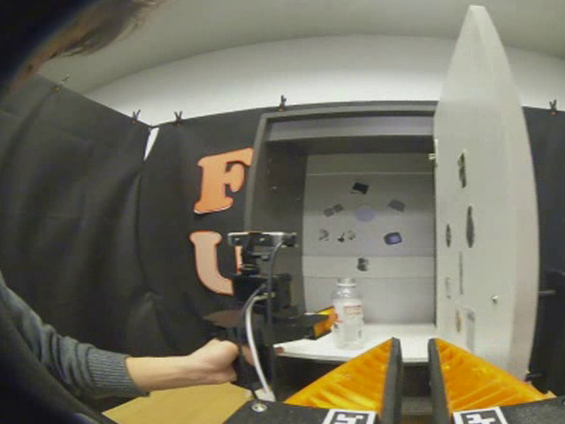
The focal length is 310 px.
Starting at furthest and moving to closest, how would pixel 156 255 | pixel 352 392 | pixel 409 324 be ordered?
pixel 156 255 > pixel 409 324 > pixel 352 392

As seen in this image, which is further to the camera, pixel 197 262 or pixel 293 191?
pixel 197 262

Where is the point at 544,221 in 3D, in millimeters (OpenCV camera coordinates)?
(1003, 34, 862)

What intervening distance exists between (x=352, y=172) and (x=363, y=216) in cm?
17.0

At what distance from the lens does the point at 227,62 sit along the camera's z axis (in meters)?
2.026

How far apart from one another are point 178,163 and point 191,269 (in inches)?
21.36

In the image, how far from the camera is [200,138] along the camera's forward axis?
1.422 meters

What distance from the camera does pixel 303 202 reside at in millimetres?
1004

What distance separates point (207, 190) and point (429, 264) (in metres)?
0.975

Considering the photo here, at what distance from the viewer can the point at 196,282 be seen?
129.2 cm

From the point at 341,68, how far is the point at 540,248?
167.3cm

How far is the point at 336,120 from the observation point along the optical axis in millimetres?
641

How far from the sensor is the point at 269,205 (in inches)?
27.83

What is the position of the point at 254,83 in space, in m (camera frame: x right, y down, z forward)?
(-0.261, -0.949, 1.908)

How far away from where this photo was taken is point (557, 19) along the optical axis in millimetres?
1002

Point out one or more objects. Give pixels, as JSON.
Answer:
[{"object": "cabinet door", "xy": [481, 189]}]

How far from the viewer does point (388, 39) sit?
1.756 meters

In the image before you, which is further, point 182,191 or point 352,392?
point 182,191
